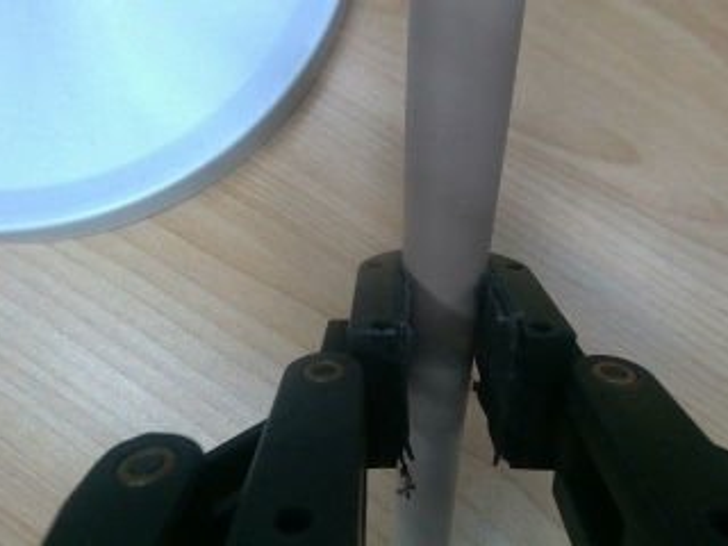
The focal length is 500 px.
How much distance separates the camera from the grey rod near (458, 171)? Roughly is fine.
From the look of it, the grey rod near (458, 171) is 8 cm from the camera.
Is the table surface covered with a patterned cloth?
No, the surface is bare and has a light wood grain.
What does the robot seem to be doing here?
Gripping a plain rod
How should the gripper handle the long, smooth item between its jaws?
Keep a firm, even grip on both sides so it doesn't slip or tilt.
